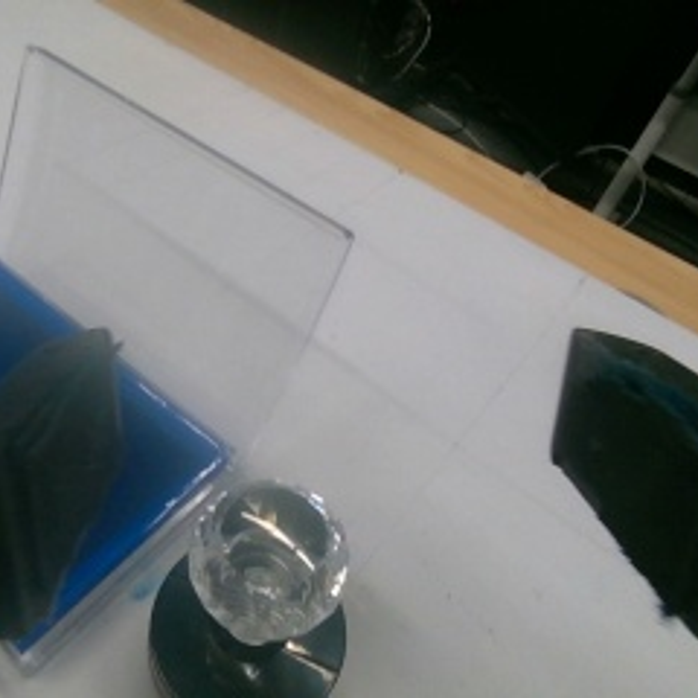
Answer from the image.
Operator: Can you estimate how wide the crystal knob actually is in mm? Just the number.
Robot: 33
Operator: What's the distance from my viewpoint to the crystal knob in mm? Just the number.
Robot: 129
